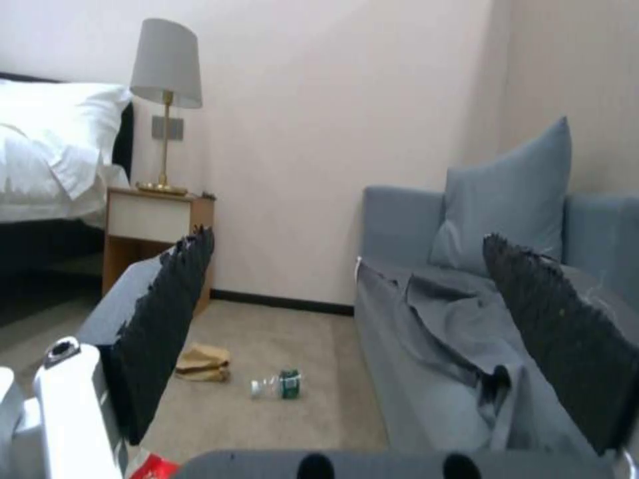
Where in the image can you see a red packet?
(150,467)

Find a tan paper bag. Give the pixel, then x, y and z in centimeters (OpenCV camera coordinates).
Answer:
(203,362), at (-38.6, 30.2, 106.3)

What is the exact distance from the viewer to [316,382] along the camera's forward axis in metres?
1.149

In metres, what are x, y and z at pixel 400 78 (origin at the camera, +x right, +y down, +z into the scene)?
(0.449, -0.685, 1.819)

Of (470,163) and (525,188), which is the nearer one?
(525,188)

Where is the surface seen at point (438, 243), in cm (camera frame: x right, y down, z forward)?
(58.9, 1.4, 160.8)

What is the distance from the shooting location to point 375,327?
3.151 ft

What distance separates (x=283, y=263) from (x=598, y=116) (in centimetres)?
146.0

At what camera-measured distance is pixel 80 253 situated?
1430 mm

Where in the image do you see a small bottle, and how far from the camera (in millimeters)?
(279,385), 1033 millimeters

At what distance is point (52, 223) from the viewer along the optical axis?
4.105ft

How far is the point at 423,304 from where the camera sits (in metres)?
0.756

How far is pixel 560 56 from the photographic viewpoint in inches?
53.71

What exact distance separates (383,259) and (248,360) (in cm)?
81.5

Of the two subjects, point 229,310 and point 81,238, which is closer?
point 81,238

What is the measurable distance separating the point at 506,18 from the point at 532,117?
1.870 feet

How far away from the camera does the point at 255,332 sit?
1.473m

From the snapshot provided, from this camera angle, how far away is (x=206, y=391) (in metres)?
1.002

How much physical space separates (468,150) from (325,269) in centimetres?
96.5
